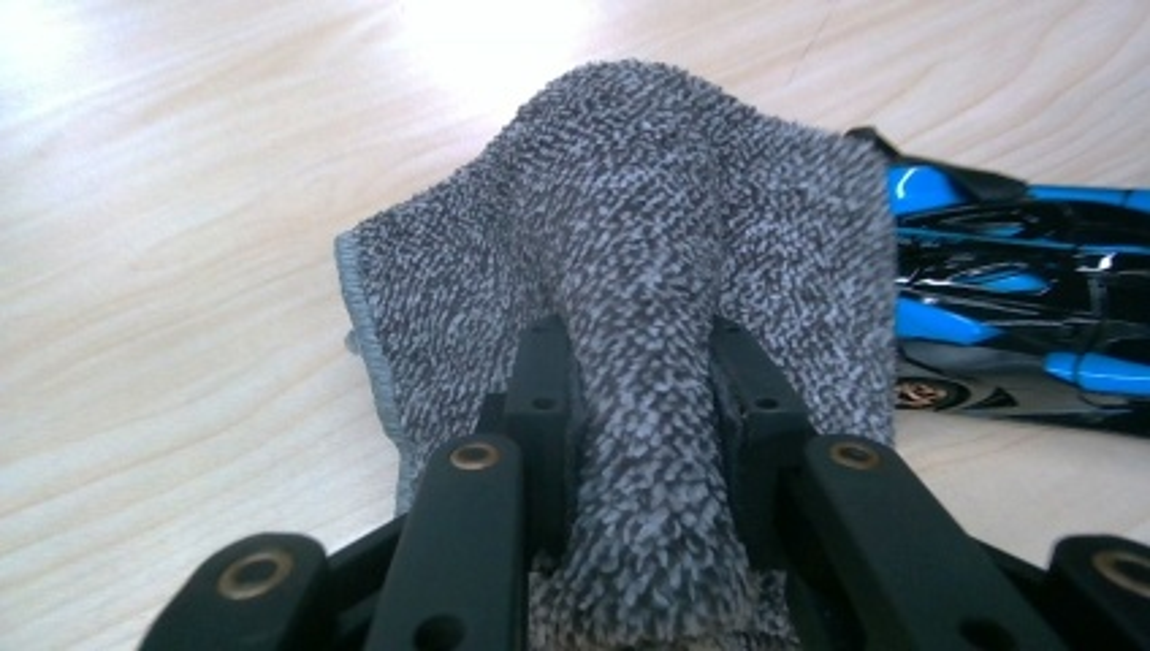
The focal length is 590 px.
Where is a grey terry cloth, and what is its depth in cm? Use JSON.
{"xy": [652, 210], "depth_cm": 8.7}
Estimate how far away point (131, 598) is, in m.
0.140
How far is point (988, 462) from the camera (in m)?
0.153
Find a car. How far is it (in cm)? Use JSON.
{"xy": [1023, 256], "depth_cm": 14.3}
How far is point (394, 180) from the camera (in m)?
0.193
